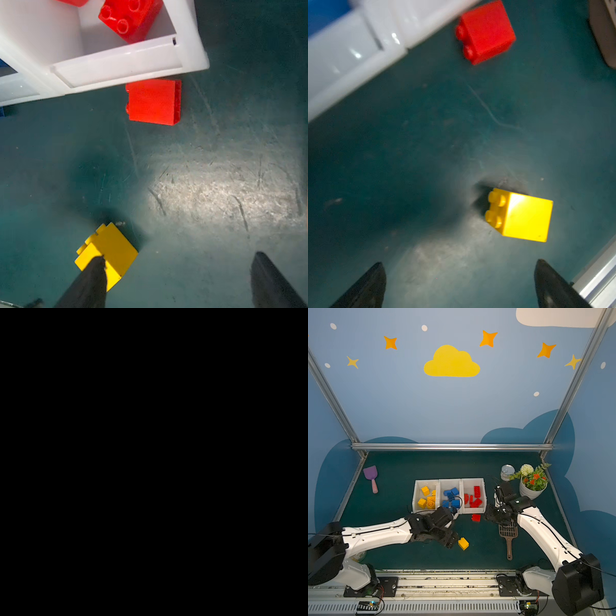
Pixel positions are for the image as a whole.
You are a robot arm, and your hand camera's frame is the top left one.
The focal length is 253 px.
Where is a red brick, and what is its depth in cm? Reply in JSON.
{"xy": [153, 102], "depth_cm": 19.3}
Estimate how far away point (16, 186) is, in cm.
28.7
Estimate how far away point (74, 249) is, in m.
0.272
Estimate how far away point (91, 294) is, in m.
0.081
